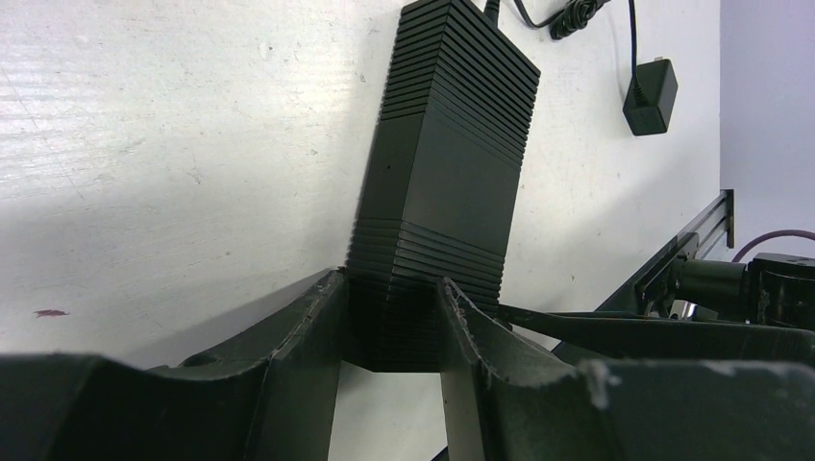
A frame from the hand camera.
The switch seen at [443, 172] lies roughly 4.4 cm from the fingertips.
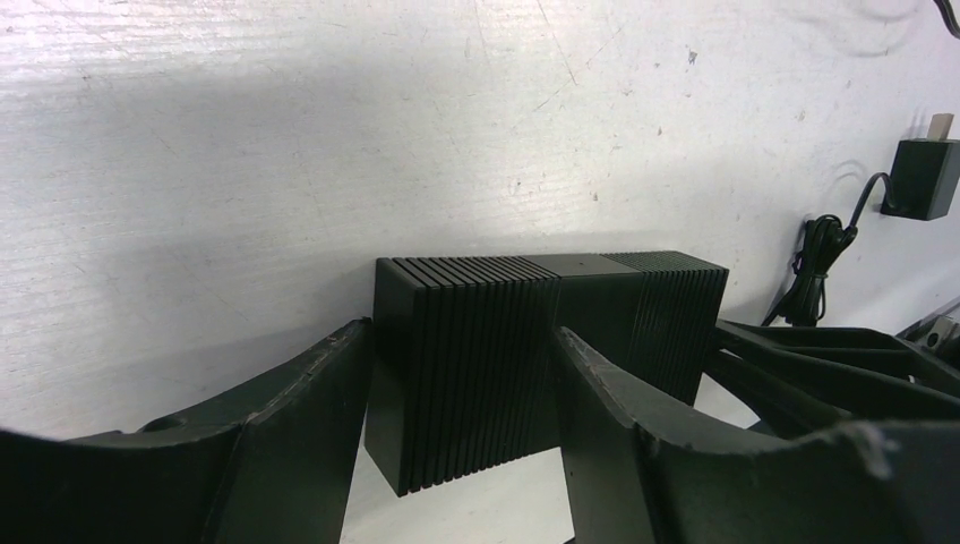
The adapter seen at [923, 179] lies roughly 34.1 cm from the fingertips.
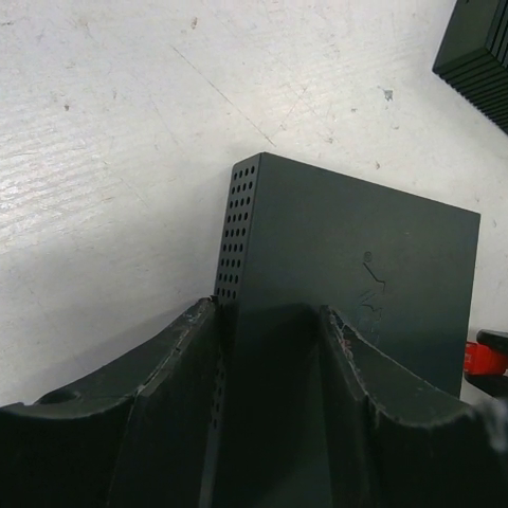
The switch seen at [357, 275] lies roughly 3.4 cm from the fingertips.
